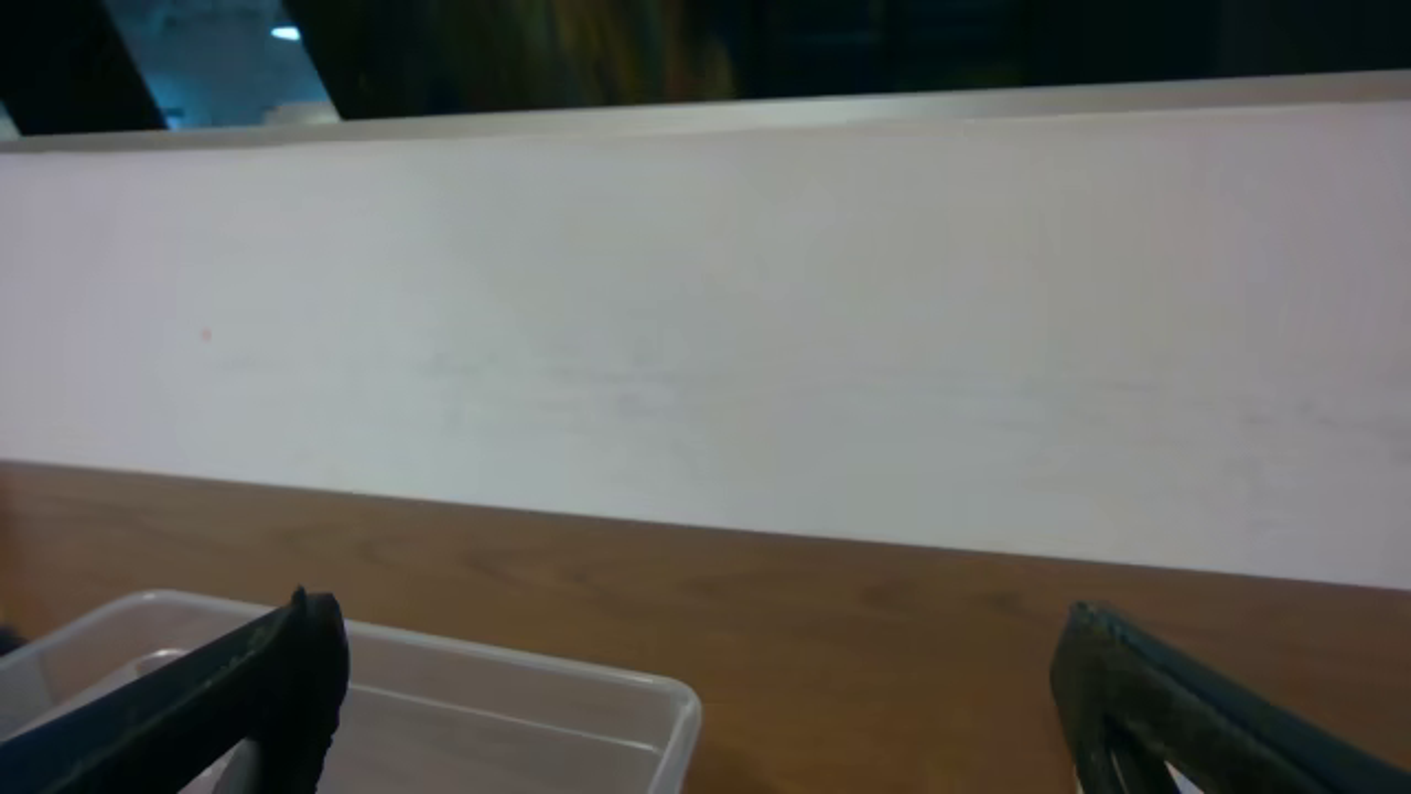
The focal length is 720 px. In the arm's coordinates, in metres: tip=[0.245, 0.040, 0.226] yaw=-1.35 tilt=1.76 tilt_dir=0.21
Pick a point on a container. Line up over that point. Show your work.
Container: at (472, 717)
Spot straight below the gripper: below the image
Offset right in the image ≈ -0.117 m
Offset up in the image ≈ 0.203 m
Image right, in the arm's axes = (cos(yaw), sin(yaw)) = (cos(-1.35), sin(-1.35)) = (0.219, -0.976)
Image up, in the arm's axes = (-sin(yaw), cos(yaw)) = (0.976, 0.219)
Move = offset right × image right + offset up × image up = -0.117 × (0.219, -0.976) + 0.203 × (0.976, 0.219) = (0.173, 0.159) m
Target = tip + move = (0.245, 0.040) + (0.173, 0.159) = (0.418, 0.199) m
Length of the move = √(0.173² + 0.159²) = 0.235 m
Lined up already (within 0.02 m)? 0.235 ≥ 0.02, so no
